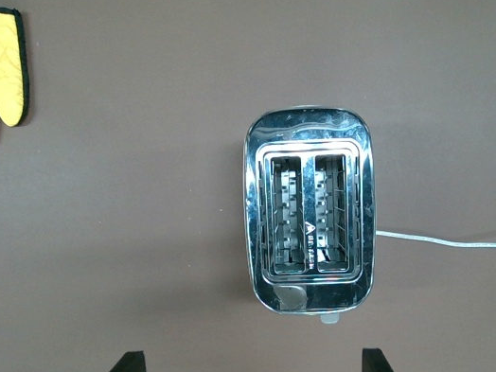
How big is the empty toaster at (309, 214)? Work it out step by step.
Physical span ≈ 24.7 cm
Endpoints: (305, 106), (313, 314)
Apparent span = √((313 − 305)² + (314 − 106)²) = 208 px
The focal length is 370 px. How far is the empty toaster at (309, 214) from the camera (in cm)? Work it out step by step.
Depth = focal length × physical span / apparent span = 370 × 24.7 / 208 = 43.9 cm
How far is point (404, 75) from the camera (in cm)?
58.4
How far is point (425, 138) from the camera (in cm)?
59.3
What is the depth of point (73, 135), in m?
0.612
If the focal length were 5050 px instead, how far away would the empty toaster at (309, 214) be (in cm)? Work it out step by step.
Depth = focal length × physical span / apparent span = 5050 × 24.7 / 208 = 599.7 cm
